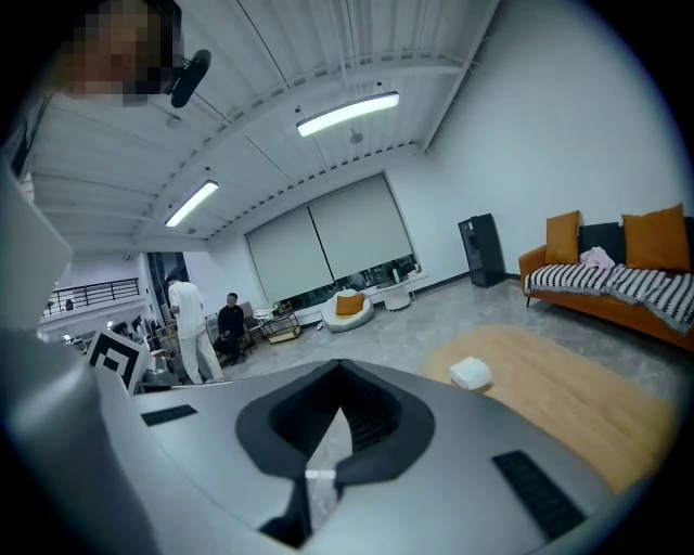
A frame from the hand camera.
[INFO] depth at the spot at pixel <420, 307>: 2.37 meters
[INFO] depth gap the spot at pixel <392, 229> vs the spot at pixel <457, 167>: 1.06 meters
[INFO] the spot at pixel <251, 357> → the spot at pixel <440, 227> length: 4.32 meters
